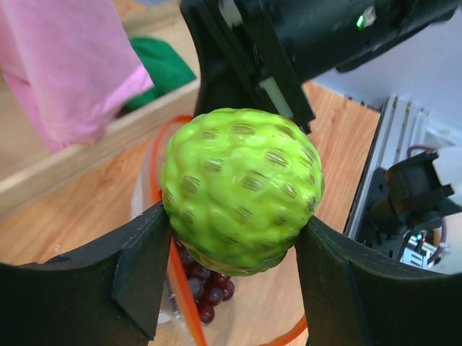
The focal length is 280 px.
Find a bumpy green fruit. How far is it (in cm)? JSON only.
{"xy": [242, 189], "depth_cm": 10.6}
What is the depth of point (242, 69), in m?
0.145
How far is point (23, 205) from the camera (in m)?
0.398
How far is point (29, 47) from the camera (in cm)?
19.8
